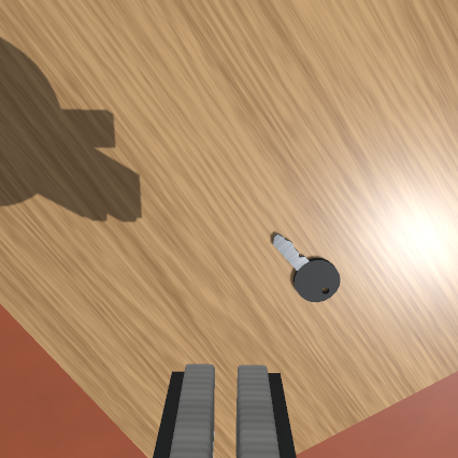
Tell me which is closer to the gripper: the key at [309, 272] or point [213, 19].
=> Nearer: the key at [309, 272]
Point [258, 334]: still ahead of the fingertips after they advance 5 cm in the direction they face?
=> Yes
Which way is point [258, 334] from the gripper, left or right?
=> Right!
